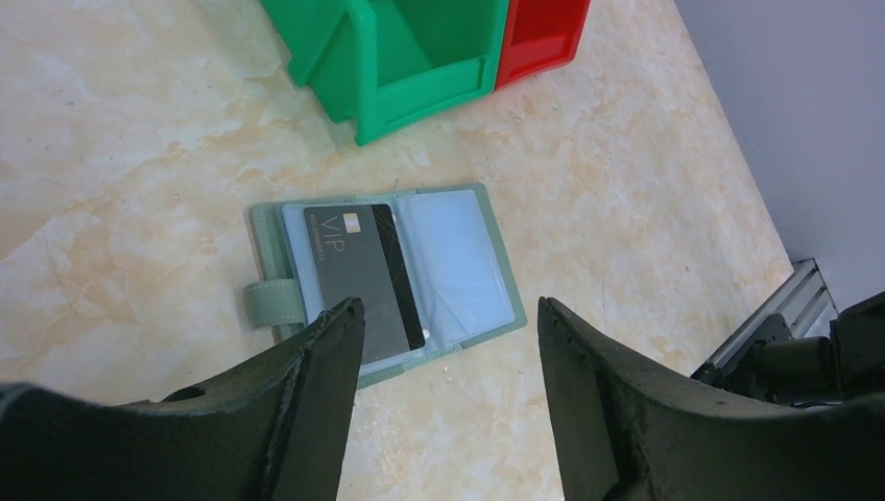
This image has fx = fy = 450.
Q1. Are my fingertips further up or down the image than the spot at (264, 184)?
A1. Down.

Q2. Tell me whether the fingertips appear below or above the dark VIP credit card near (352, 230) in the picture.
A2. Below.

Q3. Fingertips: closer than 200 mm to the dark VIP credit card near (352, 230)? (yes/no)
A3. Yes.

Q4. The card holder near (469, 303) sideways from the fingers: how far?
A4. Right: 12 mm.

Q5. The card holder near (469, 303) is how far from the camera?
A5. 279 mm.

